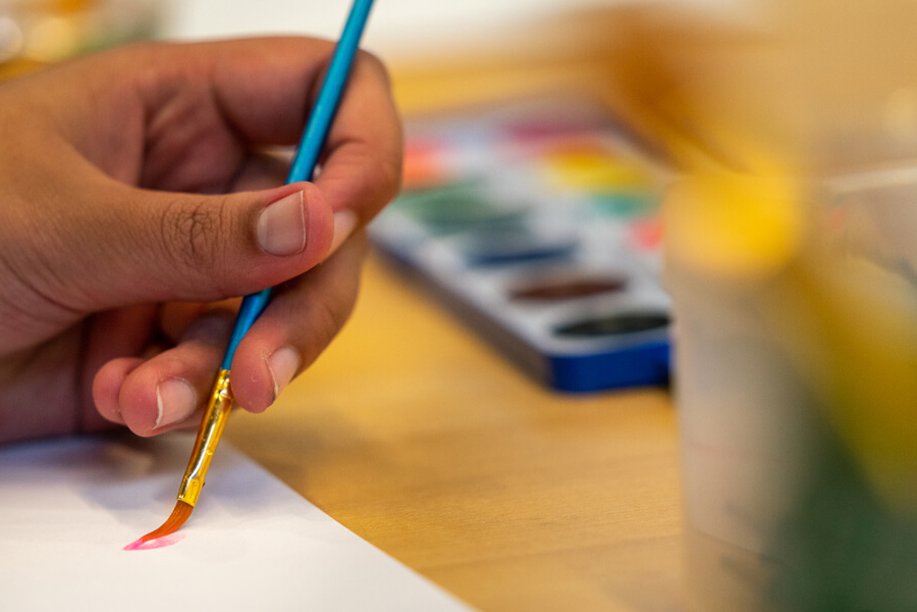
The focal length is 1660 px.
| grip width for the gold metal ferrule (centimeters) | 0.4 |
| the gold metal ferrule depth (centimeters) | 34.4 |
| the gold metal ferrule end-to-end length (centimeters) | 2.9 |
